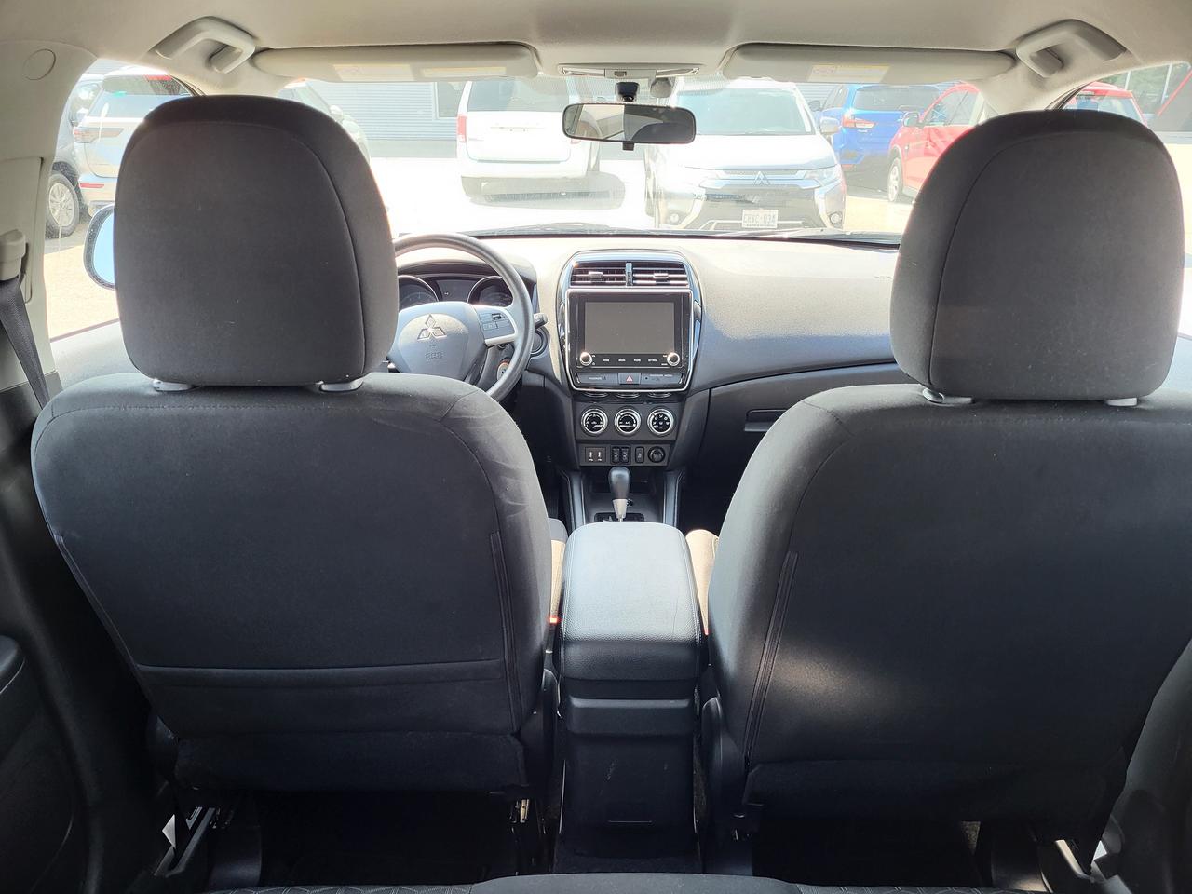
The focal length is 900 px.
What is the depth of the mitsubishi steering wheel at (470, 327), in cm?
169.9
